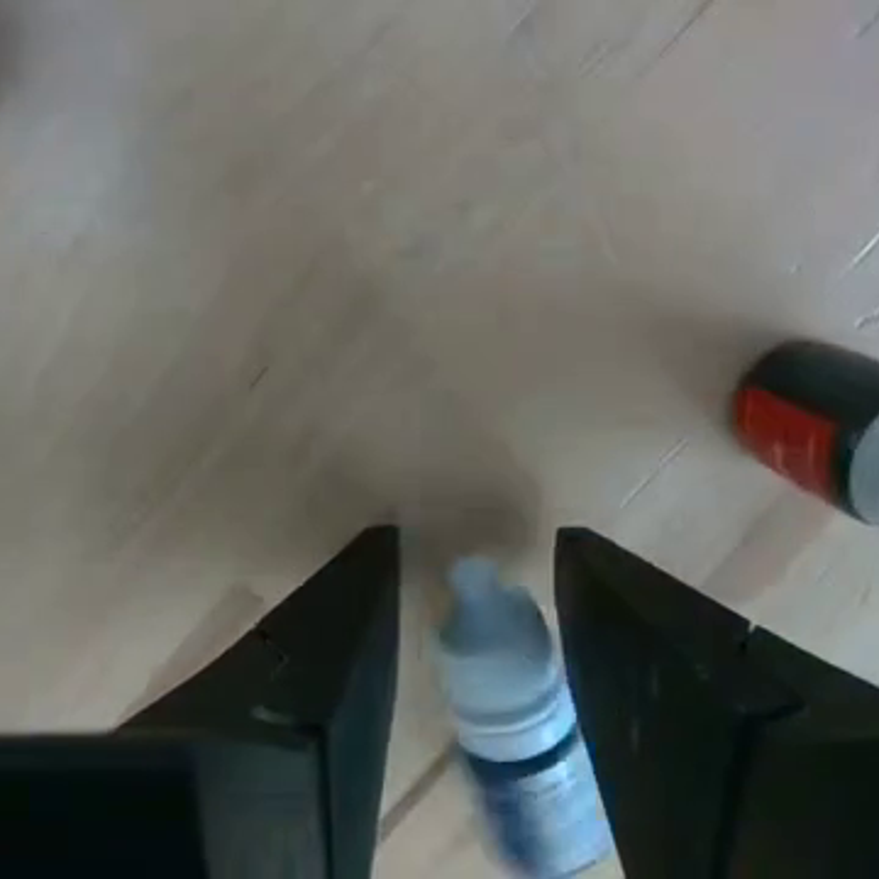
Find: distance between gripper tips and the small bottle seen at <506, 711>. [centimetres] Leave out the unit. 2.0
